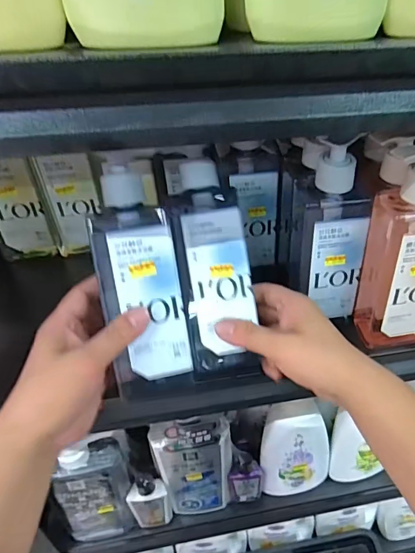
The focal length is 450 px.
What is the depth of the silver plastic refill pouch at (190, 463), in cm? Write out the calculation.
Endpoints: (191, 417), (191, 515)
Actual size ≈ 13.6 cm
Apparent size = 515 − 417 = 98 px
Distance = focal length × actual size / apparent size = 450 × 13.6 / 98 = 62.4 cm
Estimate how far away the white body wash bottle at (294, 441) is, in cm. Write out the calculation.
Endpoints: (294, 400), (294, 494)
Actual size ≈ 13.9 cm
Apparent size = 494 − 400 = 94 px
Distance = focal length × actual size / apparent size = 450 × 13.9 / 94 = 66.5 cm
